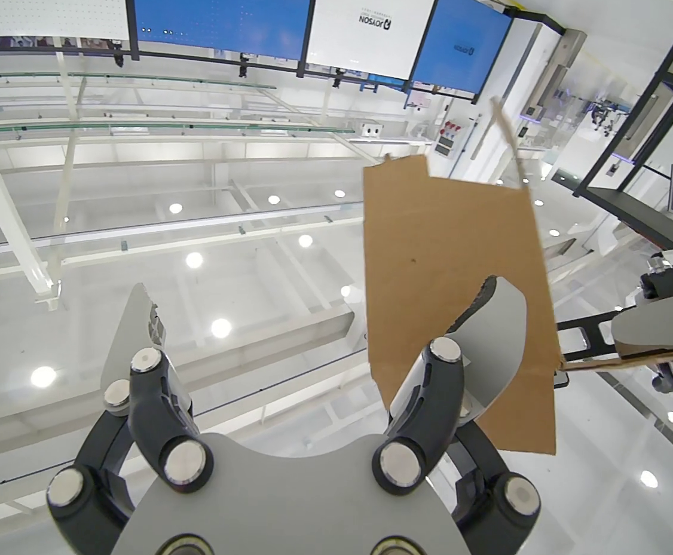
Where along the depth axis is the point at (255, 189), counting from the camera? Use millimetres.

4721 millimetres.

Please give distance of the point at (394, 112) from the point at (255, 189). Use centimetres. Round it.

276 centimetres.

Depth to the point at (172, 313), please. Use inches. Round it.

134 inches.

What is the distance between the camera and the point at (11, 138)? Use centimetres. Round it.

303 centimetres.

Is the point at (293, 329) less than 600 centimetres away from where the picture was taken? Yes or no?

Yes.

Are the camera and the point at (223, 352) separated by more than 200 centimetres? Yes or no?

Yes.

